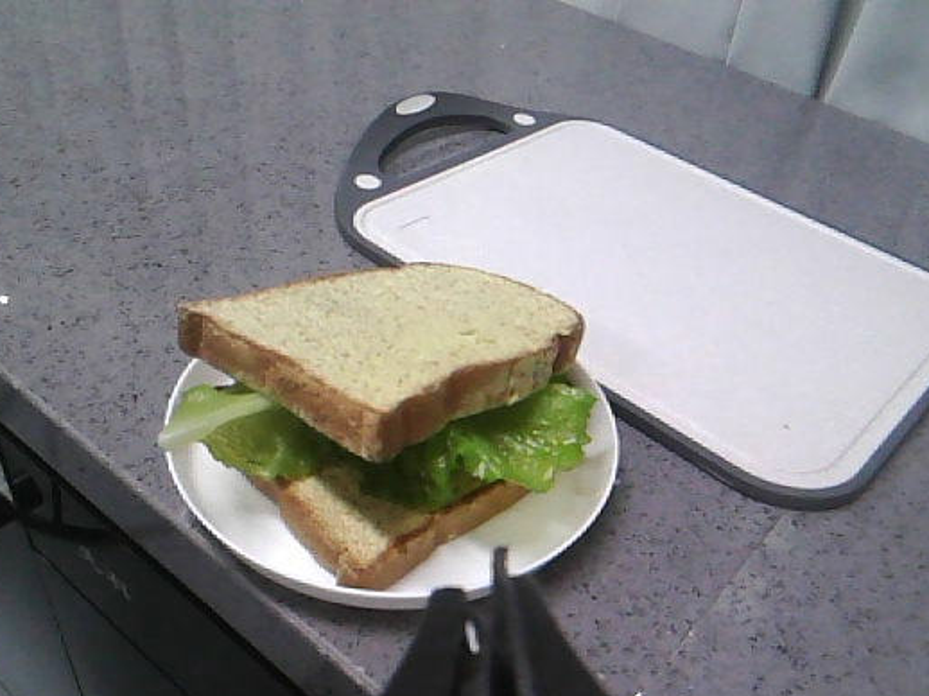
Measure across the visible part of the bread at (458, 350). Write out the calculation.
Real size ≈ 13.2 cm
Edges: (252, 385), (581, 330)
Size in the image = √((581 − 252)² + (385 − 330)²) = 334 px
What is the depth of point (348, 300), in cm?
36.0
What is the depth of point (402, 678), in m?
0.088
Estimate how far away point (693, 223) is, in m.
0.545
